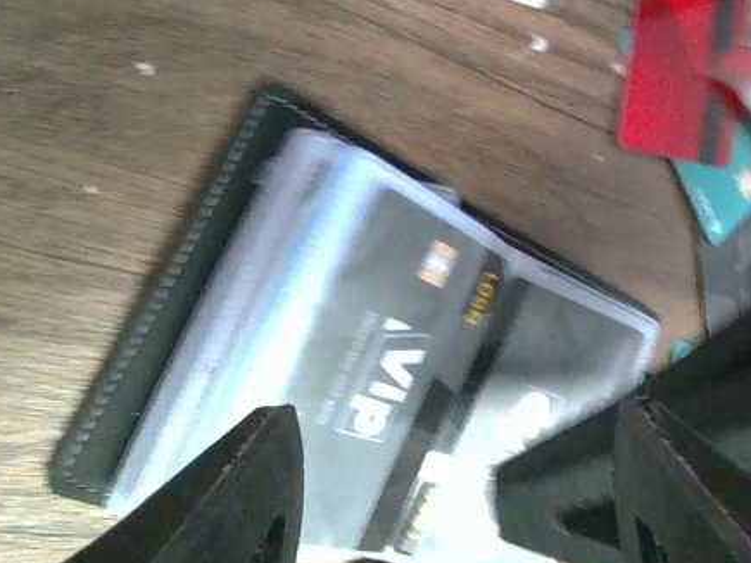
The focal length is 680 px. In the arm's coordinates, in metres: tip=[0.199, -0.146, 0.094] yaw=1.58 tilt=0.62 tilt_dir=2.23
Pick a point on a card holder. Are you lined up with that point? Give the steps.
Card holder: pixel (94, 442)
Where the gripper would land if it went straight down: (314, 332)
Gap right in the image ≈ -0.045 m
Gap up in the image ≈ -0.025 m
Image right, in the arm's axes = (cos(yaw), sin(yaw)) = (cos(1.58), sin(1.58)) = (-0.009, 1.000)
Image up, in the arm's axes = (-sin(yaw), cos(yaw)) = (-1.000, -0.009)
Move = gap right × image right + gap up × image up = -0.045 × (-0.009, 1.000) + (-0.025) × (-1.000, -0.009) = (0.025, -0.045) m
Goal = tip + move = (0.199, -0.146) + (0.025, -0.045) = (0.224, -0.191) m
Length of the move = √(0.025² + (-0.045)²) = 0.051 m
Lined up (within 0.02 m)? 0.051 ≥ 0.02, so no
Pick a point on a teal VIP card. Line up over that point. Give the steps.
Teal VIP card: pixel (727, 192)
Where the gripper would land if it went straight down: (314, 332)
Gap right in the image ≈ 0.164 m
Gap up in the image ≈ 0.024 m
Image right, in the arm's axes = (cos(yaw), sin(yaw)) = (cos(1.58), sin(1.58)) = (-0.009, 1.000)
Image up, in the arm's axes = (-sin(yaw), cos(yaw)) = (-1.000, -0.009)
Move = gap right × image right + gap up × image up = 0.164 × (-0.009, 1.000) + 0.024 × (-1.000, -0.009) = (-0.025, 0.164) m
Goal = tip + move = (0.199, -0.146) + (-0.025, 0.164) = (0.174, 0.018) m
Length of the move = √((-0.025)² + 0.164²) = 0.166 m
Lined up already (within 0.02 m)? 0.166 ≥ 0.02, so no
